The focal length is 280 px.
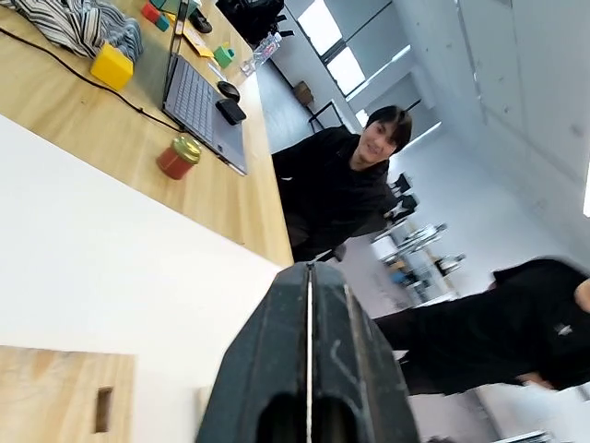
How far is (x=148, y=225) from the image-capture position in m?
0.407

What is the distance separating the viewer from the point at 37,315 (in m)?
0.260

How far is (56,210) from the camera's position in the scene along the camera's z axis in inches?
12.64

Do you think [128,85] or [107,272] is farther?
[128,85]

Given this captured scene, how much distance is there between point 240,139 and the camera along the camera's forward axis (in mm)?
844

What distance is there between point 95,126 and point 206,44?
865 mm

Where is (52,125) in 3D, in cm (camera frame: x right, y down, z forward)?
(-35.5, -16.7, 39.1)

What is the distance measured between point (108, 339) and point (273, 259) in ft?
1.267

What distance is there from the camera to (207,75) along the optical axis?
93.2 cm

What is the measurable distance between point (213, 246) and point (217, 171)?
249mm

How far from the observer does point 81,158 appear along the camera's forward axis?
399 mm

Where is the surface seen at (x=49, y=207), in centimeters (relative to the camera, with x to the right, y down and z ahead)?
(-29.0, -4.2, 31.7)

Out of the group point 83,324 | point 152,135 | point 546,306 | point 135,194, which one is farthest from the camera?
point 546,306

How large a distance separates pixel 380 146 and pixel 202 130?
64.8 cm

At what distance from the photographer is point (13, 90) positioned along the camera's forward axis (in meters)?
0.368

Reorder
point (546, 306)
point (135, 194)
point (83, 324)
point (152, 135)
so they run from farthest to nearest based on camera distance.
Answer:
1. point (546, 306)
2. point (152, 135)
3. point (135, 194)
4. point (83, 324)

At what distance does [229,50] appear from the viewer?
115.6cm

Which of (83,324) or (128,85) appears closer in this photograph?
(83,324)

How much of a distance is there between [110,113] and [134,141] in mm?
60

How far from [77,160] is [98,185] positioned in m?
0.042

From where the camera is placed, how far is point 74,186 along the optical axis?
35.2 centimetres

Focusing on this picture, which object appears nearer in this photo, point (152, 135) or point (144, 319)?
point (144, 319)

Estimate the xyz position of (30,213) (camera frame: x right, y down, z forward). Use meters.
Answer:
(-0.294, -0.033, 0.299)
